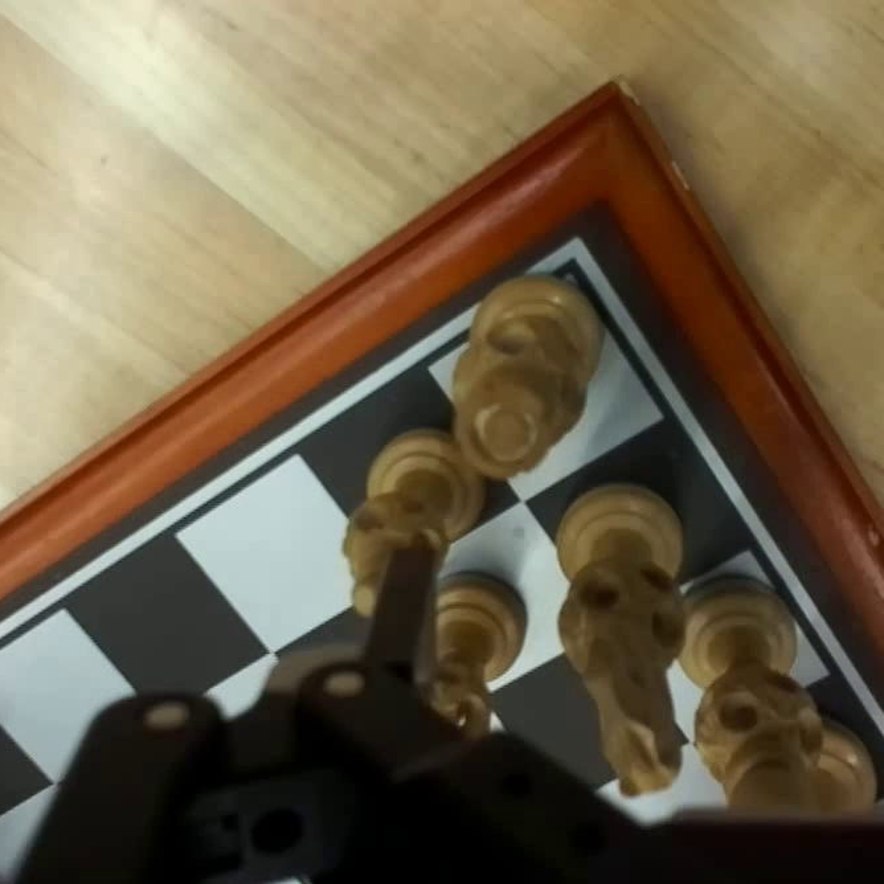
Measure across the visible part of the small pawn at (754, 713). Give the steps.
Real size ≈ 2.4 cm
Edge pixels: (697, 747), (803, 686)
Apparent size = √((803 − 697)² + (747 − 686)²) = 122 px
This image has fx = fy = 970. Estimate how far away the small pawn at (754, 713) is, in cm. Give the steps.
Distance = focal length × real size / apparent size = 970 × 2.4 / 122 = 19.1 cm
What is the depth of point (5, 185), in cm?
24.1
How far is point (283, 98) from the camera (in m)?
0.230
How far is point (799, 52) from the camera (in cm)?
21.9
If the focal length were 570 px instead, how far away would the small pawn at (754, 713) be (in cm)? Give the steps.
Distance = focal length × real size / apparent size = 570 × 2.4 / 122 = 11.2 cm
